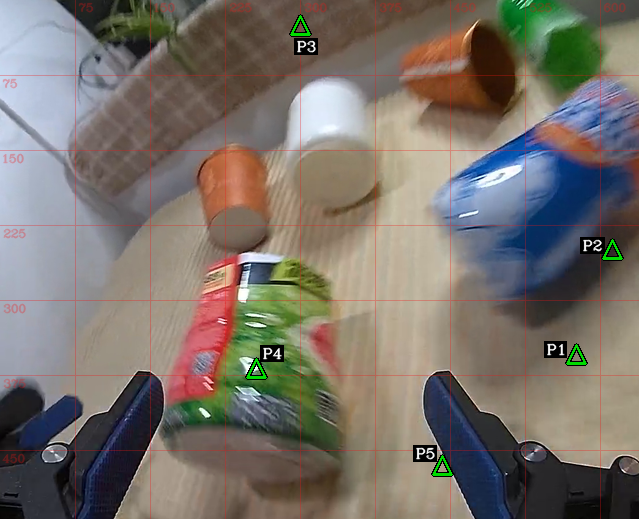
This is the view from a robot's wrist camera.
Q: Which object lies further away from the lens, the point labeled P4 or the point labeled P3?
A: the point labeled P3
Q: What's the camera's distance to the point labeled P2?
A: around 147 mm
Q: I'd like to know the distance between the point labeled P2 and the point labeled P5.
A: around 134 mm
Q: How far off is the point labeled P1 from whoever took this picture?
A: around 134 mm
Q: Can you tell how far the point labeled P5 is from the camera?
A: around 140 mm
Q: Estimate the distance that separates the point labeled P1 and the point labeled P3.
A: around 388 mm
